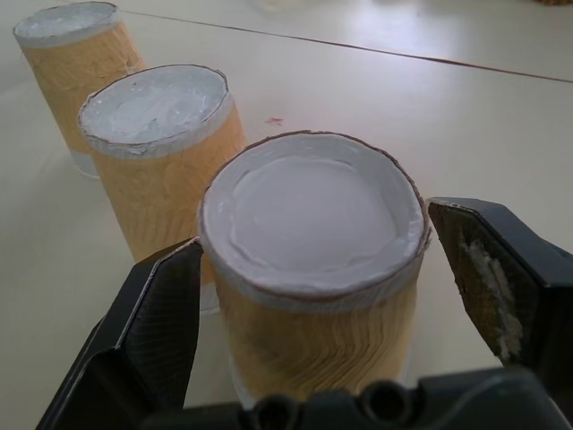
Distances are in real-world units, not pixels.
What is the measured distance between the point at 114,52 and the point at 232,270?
0.180 m

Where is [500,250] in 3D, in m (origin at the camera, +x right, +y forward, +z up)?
(0.041, 0.066, -0.007)

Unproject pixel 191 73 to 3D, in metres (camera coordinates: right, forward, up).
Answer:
(-0.035, 0.137, 0.055)

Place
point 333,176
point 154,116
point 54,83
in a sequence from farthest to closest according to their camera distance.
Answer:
point 54,83, point 154,116, point 333,176

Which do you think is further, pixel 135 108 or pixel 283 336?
pixel 135 108

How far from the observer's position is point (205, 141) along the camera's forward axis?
0.118 metres

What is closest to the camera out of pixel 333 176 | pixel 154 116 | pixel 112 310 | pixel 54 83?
pixel 112 310

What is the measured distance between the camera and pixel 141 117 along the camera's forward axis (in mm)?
118

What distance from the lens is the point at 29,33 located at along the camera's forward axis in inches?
7.09

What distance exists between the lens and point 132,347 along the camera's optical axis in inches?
2.40

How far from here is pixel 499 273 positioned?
67mm

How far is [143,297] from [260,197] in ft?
0.112

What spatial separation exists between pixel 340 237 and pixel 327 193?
0.014m

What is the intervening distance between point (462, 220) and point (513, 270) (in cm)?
2.0

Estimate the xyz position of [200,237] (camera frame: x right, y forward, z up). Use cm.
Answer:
(-1.7, 7.6, -0.5)

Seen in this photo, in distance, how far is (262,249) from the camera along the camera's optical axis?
0.074 m

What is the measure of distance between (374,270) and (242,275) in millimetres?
26

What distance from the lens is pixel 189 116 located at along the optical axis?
117mm

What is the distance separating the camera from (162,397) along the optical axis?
0.066 meters

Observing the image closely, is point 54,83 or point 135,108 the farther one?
point 54,83

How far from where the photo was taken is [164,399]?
6.7 cm

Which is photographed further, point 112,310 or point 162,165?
point 162,165

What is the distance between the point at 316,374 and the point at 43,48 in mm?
206
